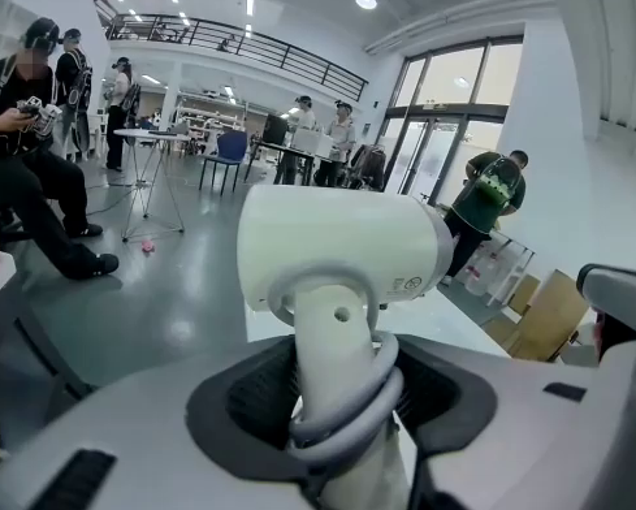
Q1. Say the depth of the hair dryer at pixel (341, 250). Report lengths in meters.
A1. 0.09

Q2. How much extra depth does the point at (359, 129) have over the point at (380, 177)? Report lengths in meters.
A2. 0.69

Q3. Which one is closer to the lens, the point at (182, 180) or the point at (375, 295), in this image?
A3. point at (375, 295)

Q4. What distance is there between the point at (380, 177) and the hair dryer at pixel (341, 250)? Report lengths in meters.
A4. 4.65

Q5. What is the direct line distance between the point at (252, 227) and the point at (375, 295)? Report lengths in meters.
A5. 0.07

Q6. Which is the more faraway one, the point at (355, 174) or the point at (223, 241)?
A6. point at (355, 174)

Q7. Can you tell how far the point at (252, 227) is from the camera? Report lengths in meters.
A7. 0.09

Q8. Based on this photo, what's the distance between the point at (182, 180) and the point at (355, 174)? Report lengths in meters.
A8. 3.57

